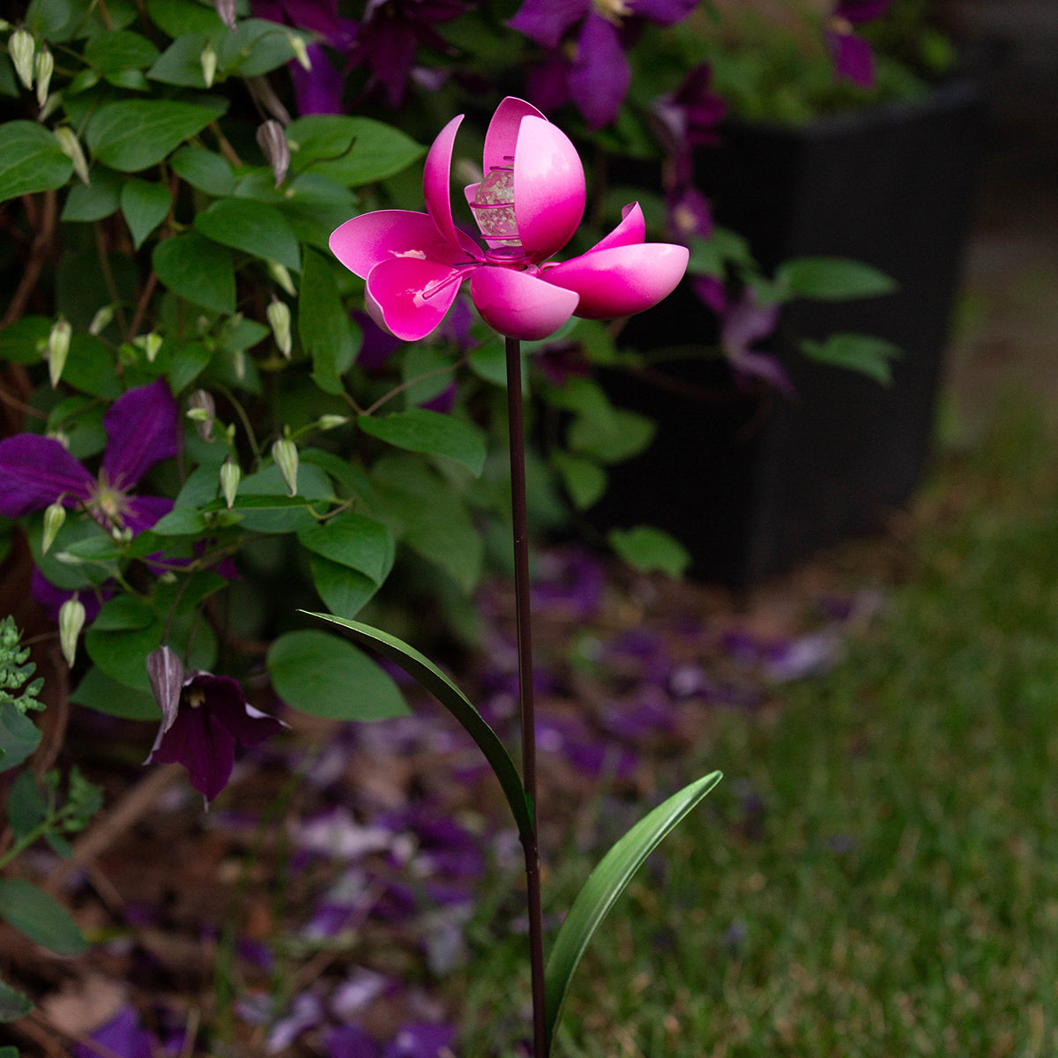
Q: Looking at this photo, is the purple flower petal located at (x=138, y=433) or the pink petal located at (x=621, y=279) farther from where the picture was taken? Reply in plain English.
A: As for the purple flower petal located at (x=138, y=433) and the pink petal located at (x=621, y=279), the farther away is the purple flower petal.
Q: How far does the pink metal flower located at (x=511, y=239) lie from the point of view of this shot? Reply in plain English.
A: The camera is separated from the pink metal flower located at (x=511, y=239) by 30.6 inches.
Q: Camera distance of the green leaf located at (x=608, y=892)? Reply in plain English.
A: In camera coordinates, the green leaf located at (x=608, y=892) has a depth of 32.3 inches.
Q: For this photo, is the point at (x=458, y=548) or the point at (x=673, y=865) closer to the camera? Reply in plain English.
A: Comparing how far the point at (x=458, y=548) and the point at (x=673, y=865) are from the camera, the nearer is the point at (x=458, y=548).
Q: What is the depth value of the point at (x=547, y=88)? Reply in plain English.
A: The depth of the point at (x=547, y=88) is 40.1 inches.
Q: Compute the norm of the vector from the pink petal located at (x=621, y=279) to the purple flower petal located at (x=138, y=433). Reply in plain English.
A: A straight line from the pink petal located at (x=621, y=279) to the purple flower petal located at (x=138, y=433) would be 11.8 inches long.
